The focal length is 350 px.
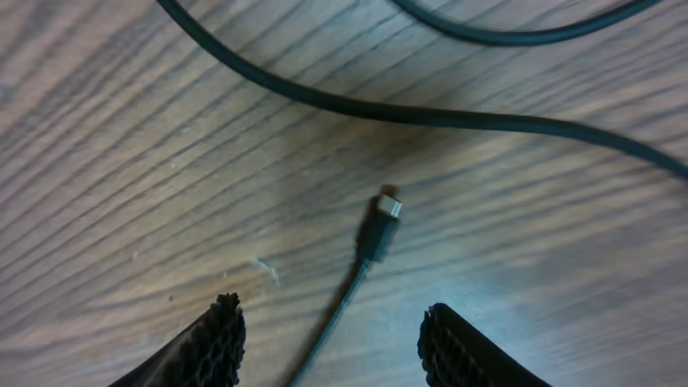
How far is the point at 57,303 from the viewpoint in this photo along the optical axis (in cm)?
17.8

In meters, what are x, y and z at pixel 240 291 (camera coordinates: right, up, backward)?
(-0.047, -0.047, -0.163)

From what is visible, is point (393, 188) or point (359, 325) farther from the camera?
point (359, 325)

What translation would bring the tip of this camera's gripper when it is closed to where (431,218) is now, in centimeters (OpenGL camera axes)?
(3.7, 2.4, -4.8)

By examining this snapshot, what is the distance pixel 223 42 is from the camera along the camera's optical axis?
131 millimetres

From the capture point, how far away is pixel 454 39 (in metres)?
0.122

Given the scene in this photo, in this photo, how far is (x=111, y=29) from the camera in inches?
5.29

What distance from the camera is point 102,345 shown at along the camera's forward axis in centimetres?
18.3

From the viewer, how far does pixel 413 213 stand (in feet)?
0.470

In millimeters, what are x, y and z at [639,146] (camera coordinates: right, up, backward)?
(109, 17, -126)

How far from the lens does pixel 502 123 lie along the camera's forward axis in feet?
0.423

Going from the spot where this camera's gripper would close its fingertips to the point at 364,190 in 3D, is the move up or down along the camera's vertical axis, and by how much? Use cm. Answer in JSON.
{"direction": "up", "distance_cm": 3.5}

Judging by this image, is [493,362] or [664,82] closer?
[493,362]

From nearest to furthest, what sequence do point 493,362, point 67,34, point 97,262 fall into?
point 493,362, point 67,34, point 97,262

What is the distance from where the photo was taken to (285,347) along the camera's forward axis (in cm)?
17.0

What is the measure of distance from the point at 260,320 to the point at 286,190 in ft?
0.222

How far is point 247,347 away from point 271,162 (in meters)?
0.096

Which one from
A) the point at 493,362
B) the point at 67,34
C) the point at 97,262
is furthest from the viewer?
the point at 97,262

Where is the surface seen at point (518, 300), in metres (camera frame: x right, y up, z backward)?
(0.077, -0.047, -0.150)

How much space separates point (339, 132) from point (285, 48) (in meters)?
0.037

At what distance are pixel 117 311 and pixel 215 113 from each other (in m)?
0.117

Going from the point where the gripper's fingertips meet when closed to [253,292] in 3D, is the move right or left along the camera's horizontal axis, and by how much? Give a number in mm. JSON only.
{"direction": "left", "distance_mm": 41}

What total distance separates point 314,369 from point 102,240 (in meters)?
0.119

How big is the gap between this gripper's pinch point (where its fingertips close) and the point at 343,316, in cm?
7.0

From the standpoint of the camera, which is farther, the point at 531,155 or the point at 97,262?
the point at 97,262

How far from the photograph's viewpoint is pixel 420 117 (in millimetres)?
132

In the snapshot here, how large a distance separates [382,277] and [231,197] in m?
0.074
